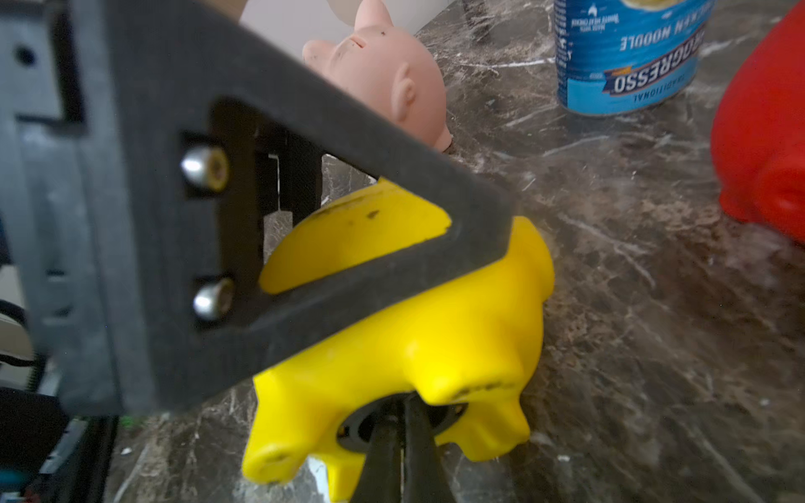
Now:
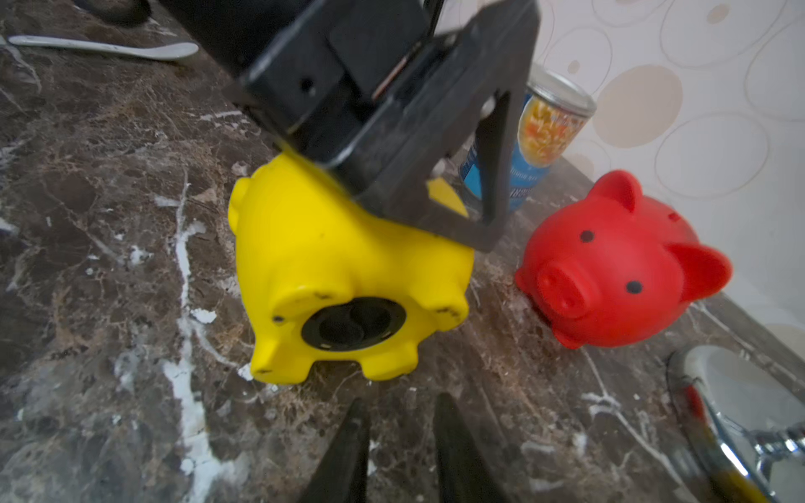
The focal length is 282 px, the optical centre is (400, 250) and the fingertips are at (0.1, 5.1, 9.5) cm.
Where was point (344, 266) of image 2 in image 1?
[296, 397]
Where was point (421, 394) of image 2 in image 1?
[581, 466]
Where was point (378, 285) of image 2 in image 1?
[362, 391]
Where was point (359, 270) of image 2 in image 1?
[322, 390]
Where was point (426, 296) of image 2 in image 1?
[426, 386]
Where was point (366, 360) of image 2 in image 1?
[460, 441]
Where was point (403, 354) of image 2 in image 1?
[500, 424]
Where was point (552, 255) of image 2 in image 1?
[765, 149]
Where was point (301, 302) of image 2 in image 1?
[266, 471]
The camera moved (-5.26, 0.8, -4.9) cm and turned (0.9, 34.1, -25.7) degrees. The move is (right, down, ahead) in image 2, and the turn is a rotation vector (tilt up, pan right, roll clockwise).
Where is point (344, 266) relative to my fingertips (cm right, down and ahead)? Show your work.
Same point in image 1: (296, 397)
Lens distortion: small
With the camera's turn undone = (296, 397) rotated by (-0.9, -34.1, 25.7) degrees = (-118, 354)
Parallax in x = -118 - 344 = -462 px
Pixels from centre = -118 - 400 = -518 px
Depth = (focal length * move right - pixels from centre * move ahead) / parallax = (282 * (-5.26) - (-518) * (-4.9)) / (-462) = (-1483.32 - 2538.2) / (-462) = -4021.52 / (-462) = 8.7 cm
Right of the camera = (x - centre x) * depth / focal length = (344 - 400) * 8.7 / 282 = -1.7 cm
Down from the camera = (y - centre y) * depth / focal length = (266 - 250) * 8.7 / 282 = 0.5 cm
From the fingertips = (right, down, depth) - fingertips = (-1.7, 0.5, 8.7) - (0.1, 5.1, 9.5) = (-1.8, -4.6, -0.8) cm
Would closing now pinch that exact spot? no
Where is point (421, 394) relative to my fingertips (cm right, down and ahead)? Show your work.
Same point in image 1: (581, 466)
Lens distortion: small
With the camera's turn undone = (581, 466) rotated by (-0.9, -34.1, 25.7) degrees = (299, 473)
Parallax in x = 299 - 421 = -122 px
Pixels from centre = 299 - 400 = -101 px
Depth = (focal length * move right - pixels from centre * move ahead) / parallax = (282 * (-5.26) - (-101) * (-4.9)) / (-122) = (-1483.32 - 494.9) / (-122) = -1978.22 / (-122) = 16.2 cm
Right of the camera ~ 1.2 cm
Down from the camera ~ 7.8 cm
From the fingertips = (right, down, depth) - fingertips = (1.2, 7.8, 16.2) - (0.1, 5.1, 9.5) = (1.1, 2.7, 6.7) cm
Would closing now pinch that exact spot? no
